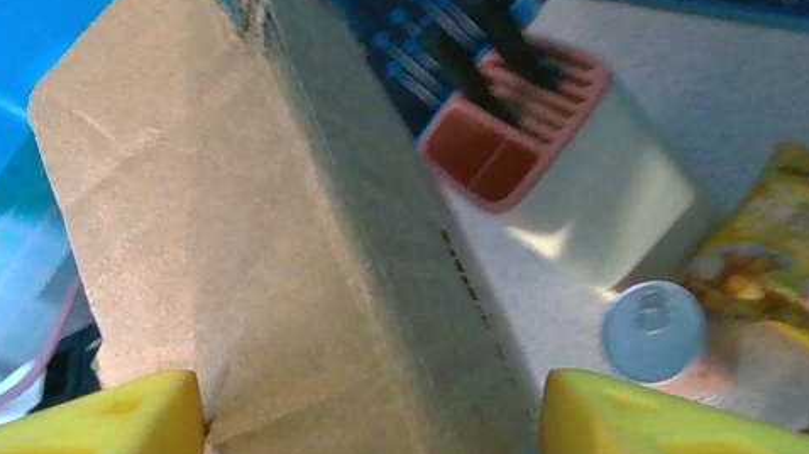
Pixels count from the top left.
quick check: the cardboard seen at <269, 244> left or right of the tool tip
left
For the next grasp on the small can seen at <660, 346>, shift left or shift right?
right
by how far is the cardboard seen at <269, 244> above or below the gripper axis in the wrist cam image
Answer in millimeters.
up 18 mm
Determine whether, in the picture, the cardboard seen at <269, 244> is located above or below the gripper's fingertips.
above
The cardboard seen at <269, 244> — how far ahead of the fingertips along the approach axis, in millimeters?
about 13 mm
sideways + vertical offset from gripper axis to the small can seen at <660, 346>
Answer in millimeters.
right 205 mm, then down 248 mm
